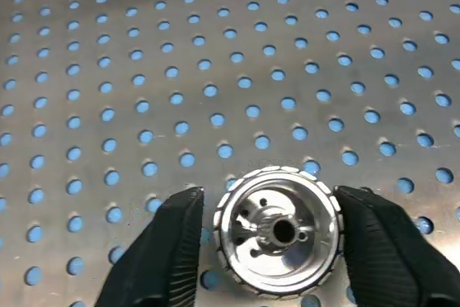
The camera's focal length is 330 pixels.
Can you estimate how wide the single metal roller actually is?
Answer: 3.6 cm
The single metal roller — depth?
Answer: 9.3 cm
